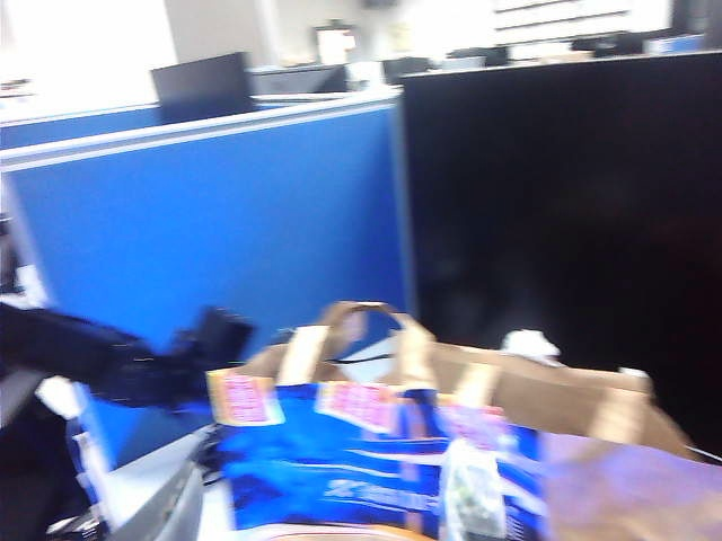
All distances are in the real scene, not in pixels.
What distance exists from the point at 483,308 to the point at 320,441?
0.291 metres

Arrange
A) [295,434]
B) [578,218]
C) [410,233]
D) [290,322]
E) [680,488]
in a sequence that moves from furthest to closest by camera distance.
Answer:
[290,322] > [410,233] > [578,218] > [295,434] > [680,488]

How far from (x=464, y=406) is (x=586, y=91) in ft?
0.981

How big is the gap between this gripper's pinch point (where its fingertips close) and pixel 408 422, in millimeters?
289

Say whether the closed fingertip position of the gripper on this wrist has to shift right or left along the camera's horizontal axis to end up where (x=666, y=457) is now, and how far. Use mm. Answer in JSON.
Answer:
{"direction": "right", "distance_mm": 182}

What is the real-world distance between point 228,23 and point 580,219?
9.646 ft

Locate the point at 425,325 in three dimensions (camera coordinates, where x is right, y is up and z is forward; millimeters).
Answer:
(79, -77, 696)

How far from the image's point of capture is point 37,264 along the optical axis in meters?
0.619

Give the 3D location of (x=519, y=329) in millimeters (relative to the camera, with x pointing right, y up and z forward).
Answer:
(174, -70, 588)

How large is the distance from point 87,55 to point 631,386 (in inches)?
120.10

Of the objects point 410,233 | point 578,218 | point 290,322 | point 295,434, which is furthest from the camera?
point 290,322

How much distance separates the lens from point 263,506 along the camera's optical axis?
0.447 meters

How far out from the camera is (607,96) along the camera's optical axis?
1.454ft

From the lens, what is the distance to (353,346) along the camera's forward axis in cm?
98.0

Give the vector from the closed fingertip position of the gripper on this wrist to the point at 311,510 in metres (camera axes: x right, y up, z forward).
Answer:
(-0.038, -0.166, 0.338)

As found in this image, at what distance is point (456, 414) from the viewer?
0.355 metres

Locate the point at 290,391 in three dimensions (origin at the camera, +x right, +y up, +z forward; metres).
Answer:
(-0.058, -0.093, 0.388)

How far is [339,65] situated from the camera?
51.12 inches

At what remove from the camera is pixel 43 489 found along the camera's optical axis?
1031 millimetres

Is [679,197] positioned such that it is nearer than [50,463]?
Yes

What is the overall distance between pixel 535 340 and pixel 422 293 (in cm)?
28.5

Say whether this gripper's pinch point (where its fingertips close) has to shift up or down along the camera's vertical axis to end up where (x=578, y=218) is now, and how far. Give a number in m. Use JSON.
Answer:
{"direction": "up", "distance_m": 0.086}

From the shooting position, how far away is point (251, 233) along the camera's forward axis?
2.574 feet

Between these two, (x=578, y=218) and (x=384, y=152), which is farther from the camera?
(x=384, y=152)

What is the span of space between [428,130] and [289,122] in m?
0.277

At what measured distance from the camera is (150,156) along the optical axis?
0.667 meters

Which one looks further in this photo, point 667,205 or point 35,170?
point 35,170
